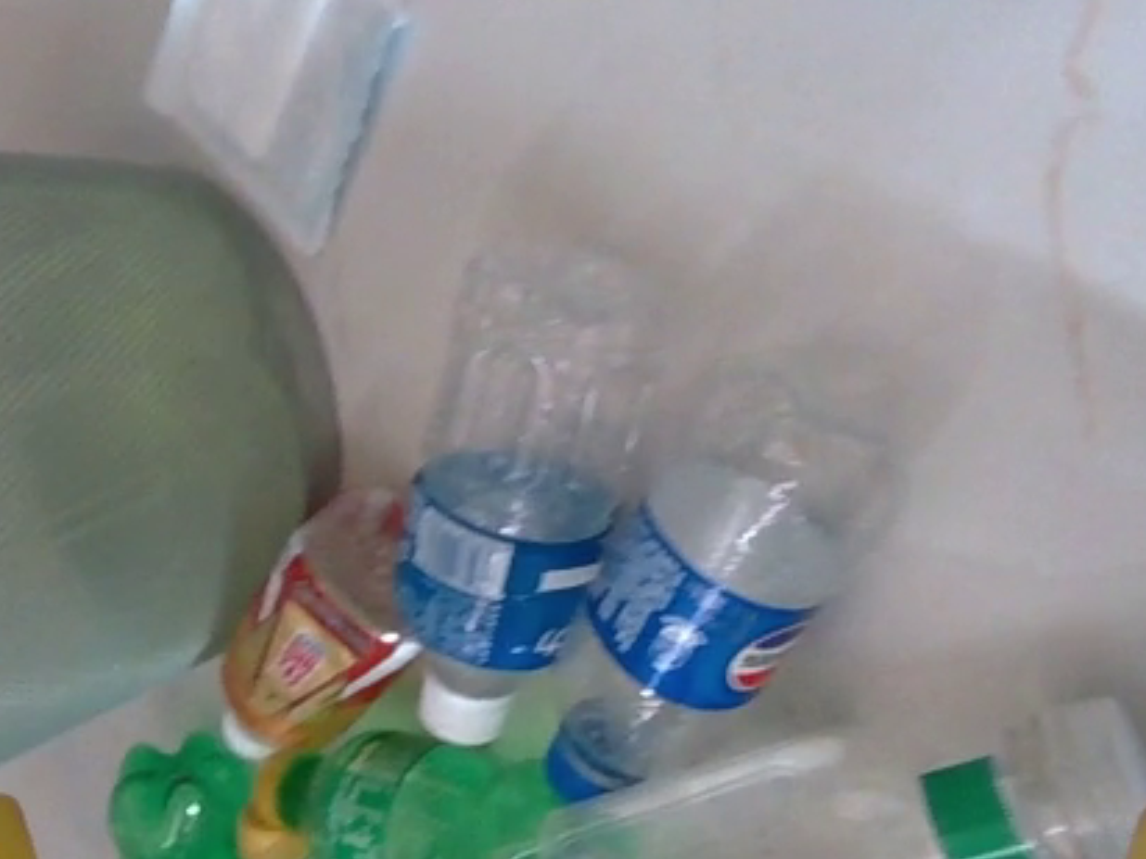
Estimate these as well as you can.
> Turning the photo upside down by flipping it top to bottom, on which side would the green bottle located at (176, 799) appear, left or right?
left
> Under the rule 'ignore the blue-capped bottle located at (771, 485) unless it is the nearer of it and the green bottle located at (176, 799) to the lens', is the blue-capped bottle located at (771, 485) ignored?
no
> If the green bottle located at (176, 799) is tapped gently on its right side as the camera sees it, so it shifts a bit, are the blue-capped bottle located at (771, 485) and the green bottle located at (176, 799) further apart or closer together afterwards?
further apart
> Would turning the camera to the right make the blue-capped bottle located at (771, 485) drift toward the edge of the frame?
no
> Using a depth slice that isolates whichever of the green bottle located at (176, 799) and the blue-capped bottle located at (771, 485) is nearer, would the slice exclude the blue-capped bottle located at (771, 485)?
no
